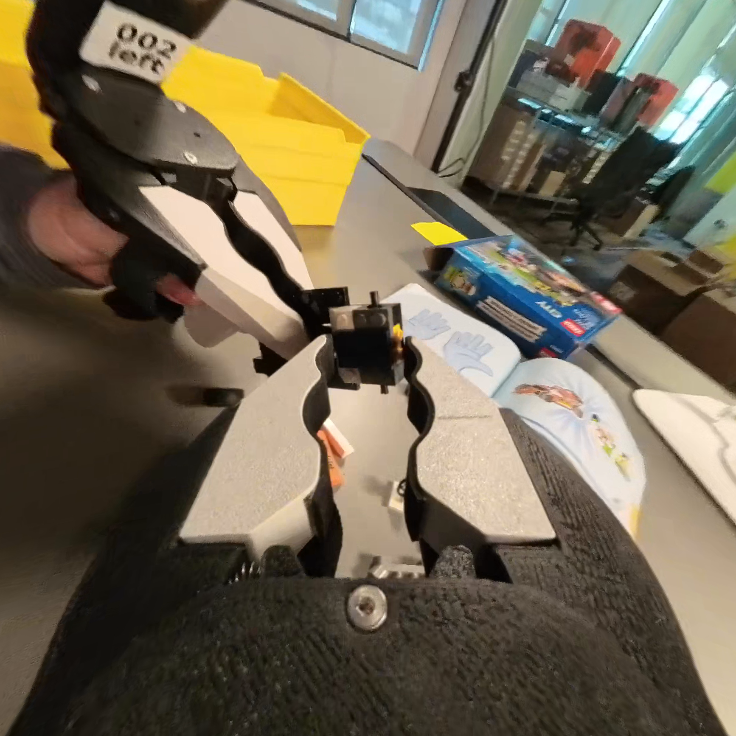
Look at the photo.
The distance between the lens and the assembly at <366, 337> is 5.3 inches.
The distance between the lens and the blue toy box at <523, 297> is 13.0 inches.
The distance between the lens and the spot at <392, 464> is 8.3 inches.
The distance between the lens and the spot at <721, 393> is 16.6 inches.
